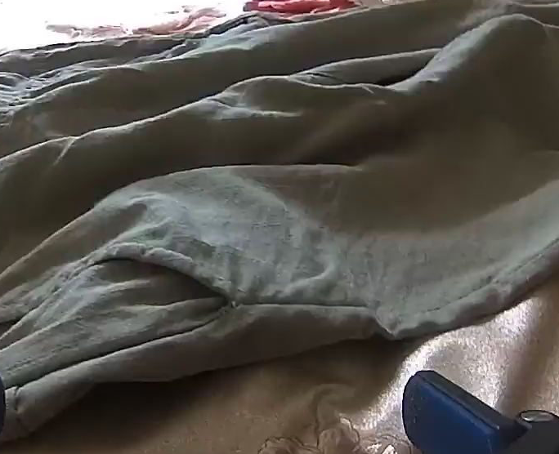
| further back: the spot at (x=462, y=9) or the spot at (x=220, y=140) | The spot at (x=462, y=9). |
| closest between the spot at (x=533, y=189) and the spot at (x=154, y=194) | The spot at (x=154, y=194). |
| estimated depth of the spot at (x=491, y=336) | 19 cm. |
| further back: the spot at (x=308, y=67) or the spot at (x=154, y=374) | The spot at (x=308, y=67). |
